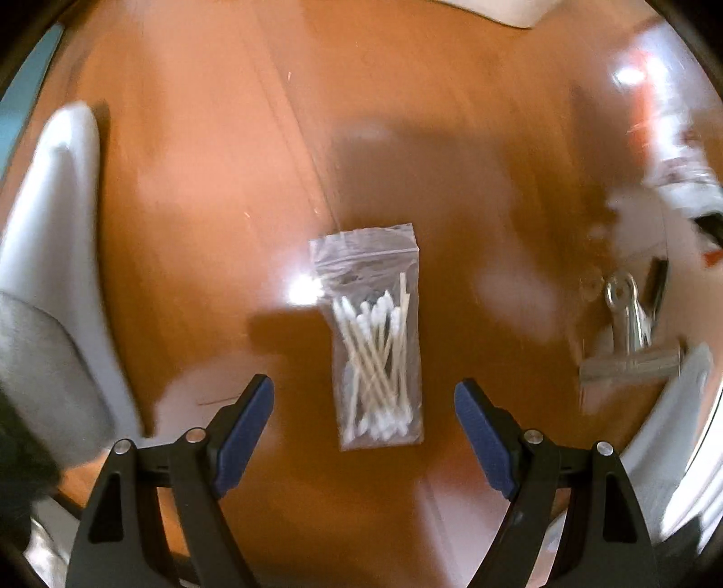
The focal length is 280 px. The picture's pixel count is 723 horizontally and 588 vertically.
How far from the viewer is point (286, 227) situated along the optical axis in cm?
11.5

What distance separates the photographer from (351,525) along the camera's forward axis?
15.7 cm

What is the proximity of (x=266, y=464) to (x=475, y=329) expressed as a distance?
0.143 meters

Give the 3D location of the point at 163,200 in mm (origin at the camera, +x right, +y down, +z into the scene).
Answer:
(-102, -54, 112)

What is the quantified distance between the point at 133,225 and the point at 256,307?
0.093 metres

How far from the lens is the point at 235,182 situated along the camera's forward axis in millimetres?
110

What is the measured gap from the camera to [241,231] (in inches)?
4.54

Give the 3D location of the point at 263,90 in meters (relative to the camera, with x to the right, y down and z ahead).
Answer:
(-0.046, -0.104, 0.099)

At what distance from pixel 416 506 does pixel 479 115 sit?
0.237 meters

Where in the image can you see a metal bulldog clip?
(632,335)

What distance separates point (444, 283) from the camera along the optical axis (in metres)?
0.119

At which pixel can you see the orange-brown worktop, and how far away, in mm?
[203,226], 115 mm

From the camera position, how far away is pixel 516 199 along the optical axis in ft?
0.363

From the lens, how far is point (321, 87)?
9.9cm

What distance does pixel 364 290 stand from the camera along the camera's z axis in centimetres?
12.0

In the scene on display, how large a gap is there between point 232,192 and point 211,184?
0.013 meters
